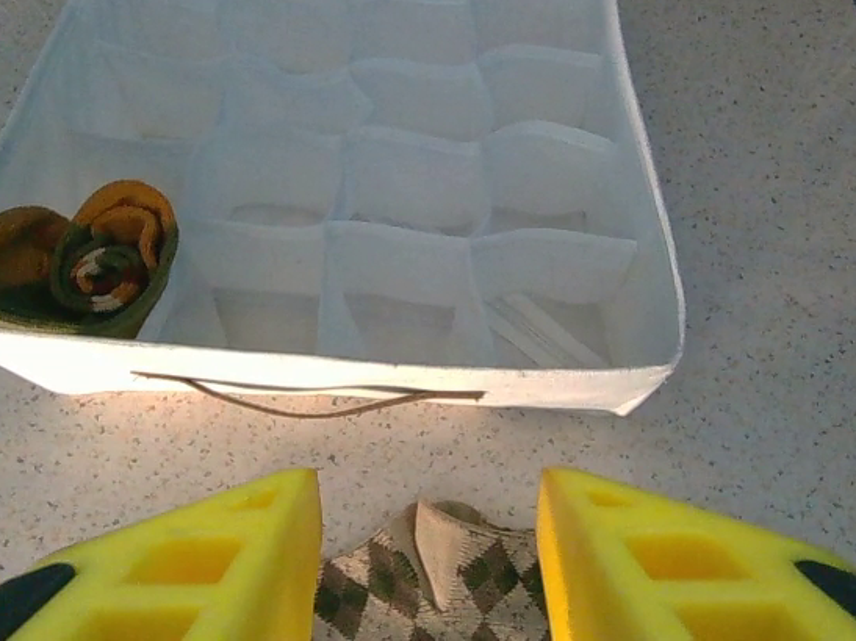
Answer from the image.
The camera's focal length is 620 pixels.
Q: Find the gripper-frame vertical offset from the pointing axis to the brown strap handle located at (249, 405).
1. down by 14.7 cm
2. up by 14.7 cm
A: 1.
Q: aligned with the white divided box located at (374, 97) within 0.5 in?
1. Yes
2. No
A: 2.
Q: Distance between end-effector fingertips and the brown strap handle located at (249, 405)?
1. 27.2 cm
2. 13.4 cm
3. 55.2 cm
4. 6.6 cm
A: 1.
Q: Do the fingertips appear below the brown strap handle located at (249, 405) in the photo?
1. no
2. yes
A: 2.
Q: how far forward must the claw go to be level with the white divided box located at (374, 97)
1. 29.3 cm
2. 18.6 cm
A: 1.
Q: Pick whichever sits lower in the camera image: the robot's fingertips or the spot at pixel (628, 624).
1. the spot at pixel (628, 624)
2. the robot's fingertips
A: 1.
